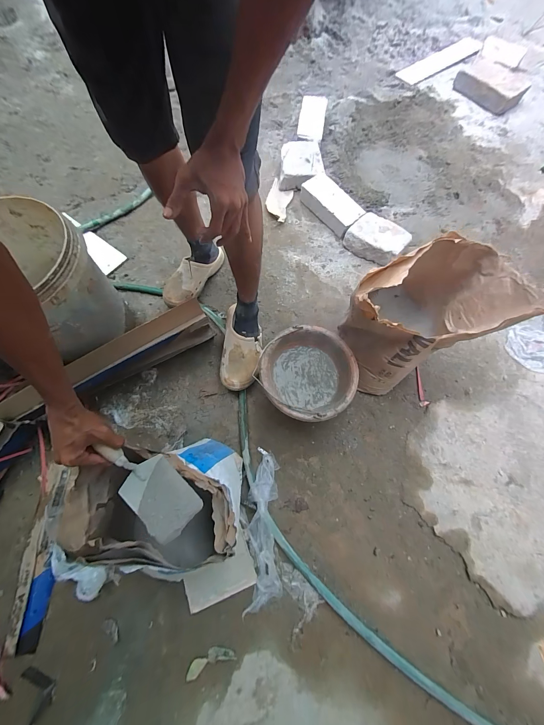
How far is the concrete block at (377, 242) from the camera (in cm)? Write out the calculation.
Opposite edges: (349, 226), (400, 253)
Actual size: about 21.2 cm
Size in pixels = sqrt((400 - 349)^2 + (253 - 226)^2) = 58 px
Focal length: about 280 px
Depth = focal length * actual size / size in pixels = 280 * 21.2 / 58 = 102.3 cm
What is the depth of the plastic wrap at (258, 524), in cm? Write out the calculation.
Opposite edges: (264, 450), (258, 610)
Actual size: about 41.0 cm
Size in pixels = sqrt((264 - 258)^2 + (610 - 450)^2) = 160 px
Depth = focal length * actual size / size in pixels = 280 * 41.0 / 160 = 71.8 cm
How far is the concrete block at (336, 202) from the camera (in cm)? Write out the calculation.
Opposite edges: (306, 181), (352, 224)
Actual size: about 24.7 cm
Size in pixels = sqrt((352 - 306)^2 + (224 - 181)^2) = 63 px
Depth = focal length * actual size / size in pixels = 280 * 24.7 / 63 = 109.8 cm
